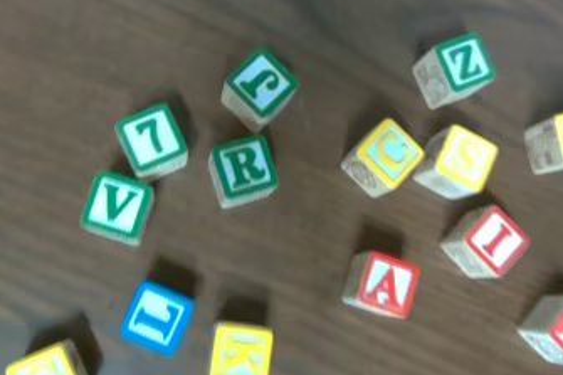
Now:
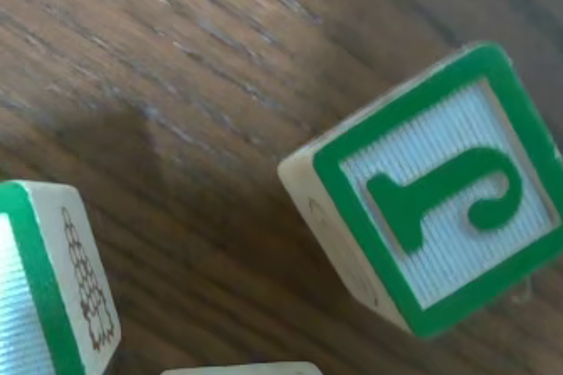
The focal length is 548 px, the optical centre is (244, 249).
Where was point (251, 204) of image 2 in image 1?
[215, 112]
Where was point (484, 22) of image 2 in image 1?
[272, 45]
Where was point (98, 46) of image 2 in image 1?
[160, 76]
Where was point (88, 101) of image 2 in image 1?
[160, 92]
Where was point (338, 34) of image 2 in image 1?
[229, 58]
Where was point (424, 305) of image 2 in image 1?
[261, 110]
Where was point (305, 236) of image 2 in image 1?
[234, 118]
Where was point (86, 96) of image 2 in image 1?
[159, 91]
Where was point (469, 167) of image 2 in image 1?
[263, 76]
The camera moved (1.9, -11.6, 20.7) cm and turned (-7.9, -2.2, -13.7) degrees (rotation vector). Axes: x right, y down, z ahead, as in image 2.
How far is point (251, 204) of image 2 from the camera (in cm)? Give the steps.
Same point in image 1: (215, 112)
Lens distortion: small
Without the rotation = (215, 112) rotated by (7.9, 2.2, 13.7) degrees = (279, 28)
Shift in y = 28 - 204 = -176 px
Pixels from centre = 28 - 249 = -221 px
Depth = (focal length * move down - pixels from centre * move ahead) / shift = (548 * (-11.6) - (-221) * 20.7) / (-176) = (-6356.8 - (-4574.7)) / (-176) = -1782.1 / (-176) = 10.1 cm
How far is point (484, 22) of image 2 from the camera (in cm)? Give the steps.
Same point in image 1: (272, 45)
Lens distortion: small
Without the rotation = (272, 45) rotated by (7.9, 2.2, 13.7) degrees = (356, -30)
Shift in x = 356 - 484 = -128 px
Pixels from centre = 356 - 244 = 112 px
Depth = (focal length * move right - pixels from centre * move ahead) / shift = (548 * 1.9 - 112 * 20.7) / (-128) = (1041.2 - 2318.4) / (-128) = -1277.2 / (-128) = 10.0 cm
